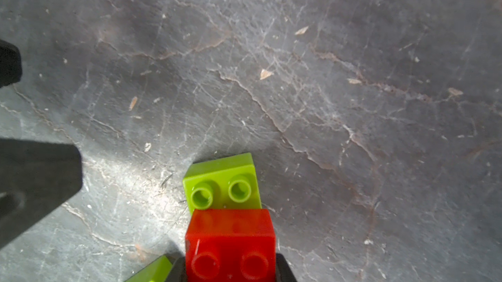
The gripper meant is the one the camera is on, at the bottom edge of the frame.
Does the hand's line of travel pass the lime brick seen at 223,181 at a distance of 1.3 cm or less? No.
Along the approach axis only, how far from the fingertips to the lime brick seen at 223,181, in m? 0.020 m.
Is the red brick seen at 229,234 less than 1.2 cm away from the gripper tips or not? No.
